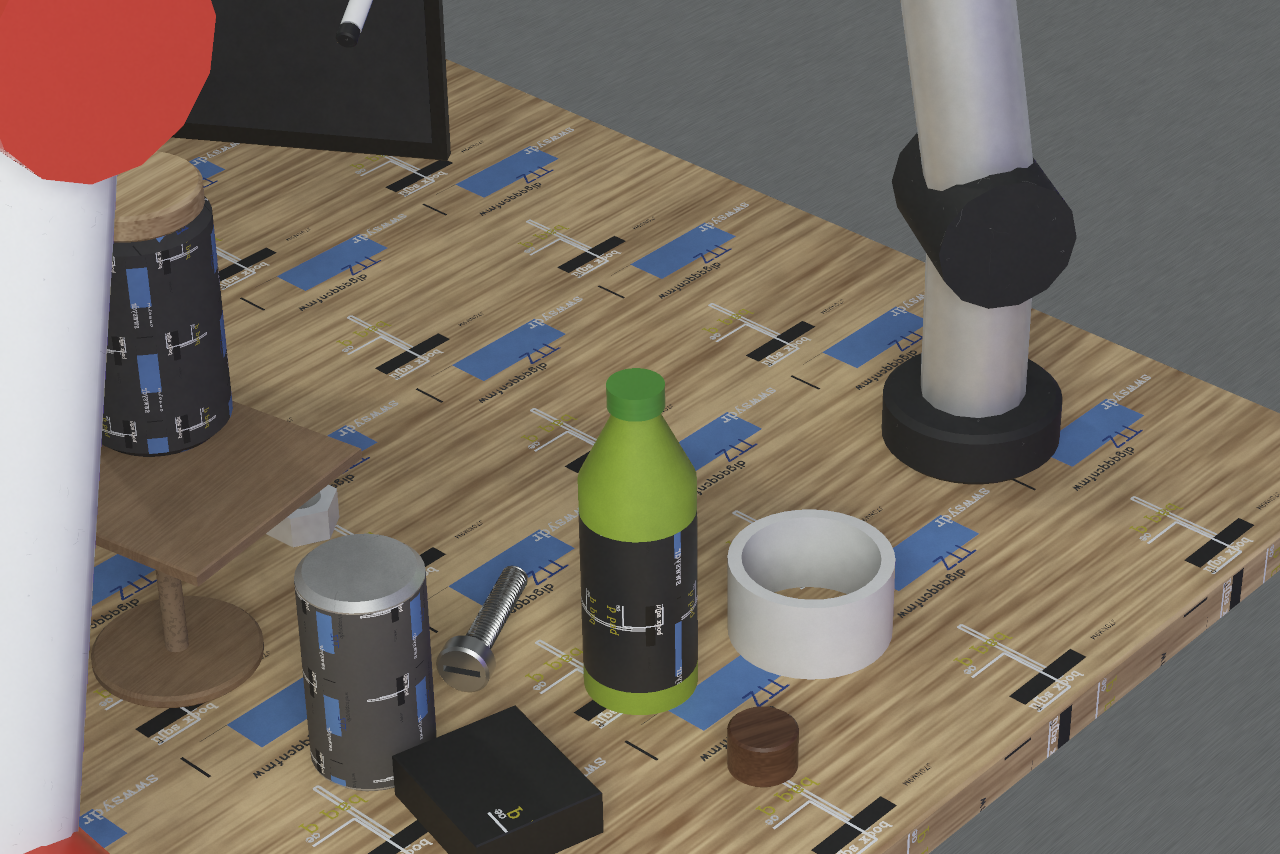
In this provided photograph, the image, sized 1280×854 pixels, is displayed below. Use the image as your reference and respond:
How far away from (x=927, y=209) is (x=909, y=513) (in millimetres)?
180

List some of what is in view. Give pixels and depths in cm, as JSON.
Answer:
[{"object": "cylinder", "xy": [762, 746], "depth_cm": 156.4}, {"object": "bottle", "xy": [638, 555], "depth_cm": 156.9}]

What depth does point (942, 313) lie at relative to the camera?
177.0cm

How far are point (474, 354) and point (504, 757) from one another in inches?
16.97

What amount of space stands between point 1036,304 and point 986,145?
5.955 feet

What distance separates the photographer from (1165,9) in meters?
4.121

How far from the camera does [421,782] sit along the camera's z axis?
1.542m

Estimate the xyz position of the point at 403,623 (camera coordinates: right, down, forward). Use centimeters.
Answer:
(-11.8, 9.8, 152.5)

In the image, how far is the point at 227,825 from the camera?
155.8 cm

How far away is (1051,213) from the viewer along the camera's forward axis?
1.715 m

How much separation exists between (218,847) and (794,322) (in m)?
0.587

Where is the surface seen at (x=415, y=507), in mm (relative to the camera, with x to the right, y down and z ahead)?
(-131, 47, 1791)

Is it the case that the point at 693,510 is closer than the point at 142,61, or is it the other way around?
the point at 142,61

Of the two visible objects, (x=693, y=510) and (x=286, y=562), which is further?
(x=286, y=562)

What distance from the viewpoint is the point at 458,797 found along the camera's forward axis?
1.532 metres

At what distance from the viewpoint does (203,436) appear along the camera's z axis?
5.268 ft

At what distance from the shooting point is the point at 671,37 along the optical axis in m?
4.072

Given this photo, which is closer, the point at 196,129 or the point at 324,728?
the point at 324,728
